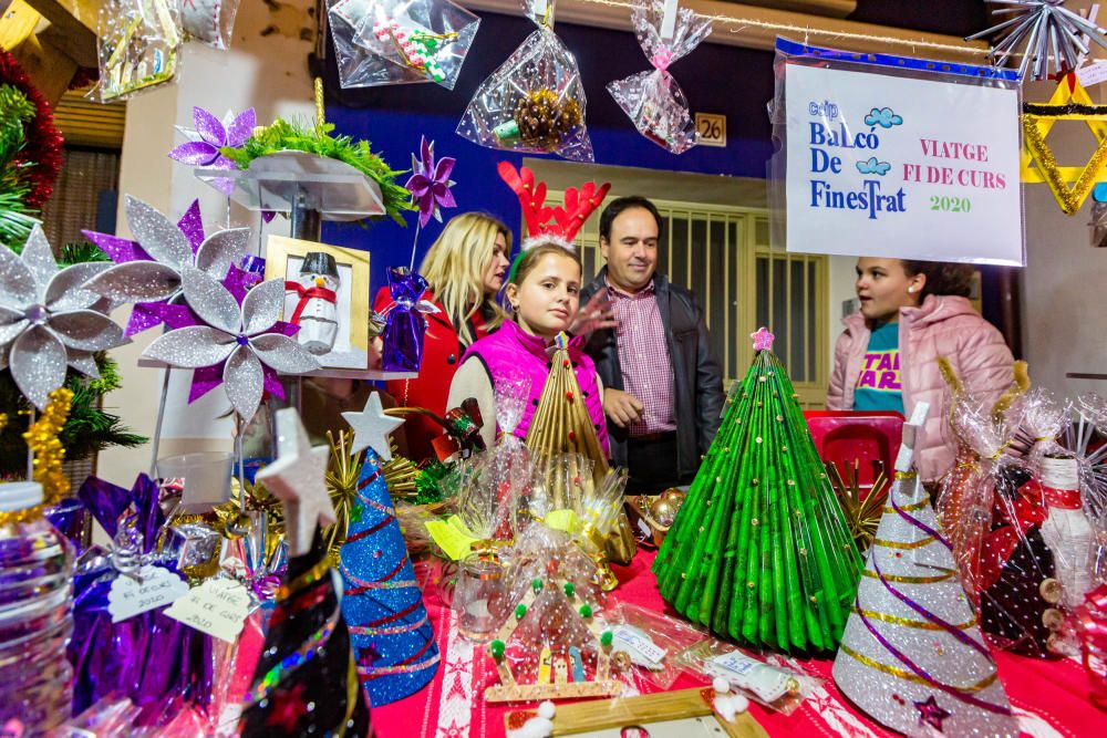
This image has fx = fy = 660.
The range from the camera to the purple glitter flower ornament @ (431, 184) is 1.27m.
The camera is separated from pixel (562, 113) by 1.24m.
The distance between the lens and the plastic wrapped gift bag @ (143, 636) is 0.63m.
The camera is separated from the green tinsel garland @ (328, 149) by 0.89m.
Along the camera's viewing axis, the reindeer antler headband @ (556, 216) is 1.47m out.
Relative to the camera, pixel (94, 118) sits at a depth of 1.96m.
